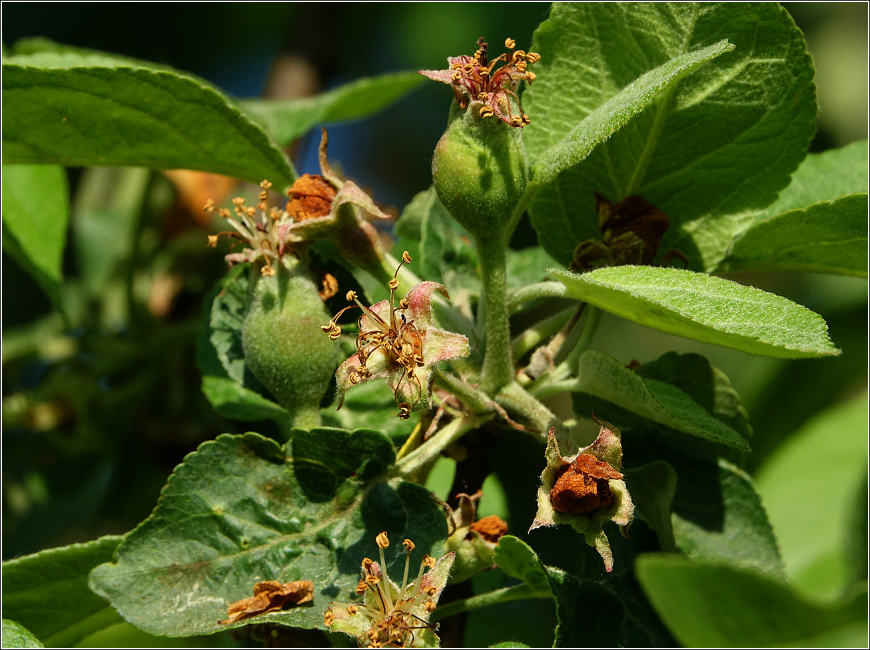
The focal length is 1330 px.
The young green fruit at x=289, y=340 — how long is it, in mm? 15mm
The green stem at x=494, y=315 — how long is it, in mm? 14mm
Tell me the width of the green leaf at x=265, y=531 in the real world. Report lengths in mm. 17mm
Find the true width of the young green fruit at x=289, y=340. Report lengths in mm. 7mm
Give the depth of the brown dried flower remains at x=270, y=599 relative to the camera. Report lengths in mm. 112mm
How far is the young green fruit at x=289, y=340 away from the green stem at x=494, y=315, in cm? 1.9cm
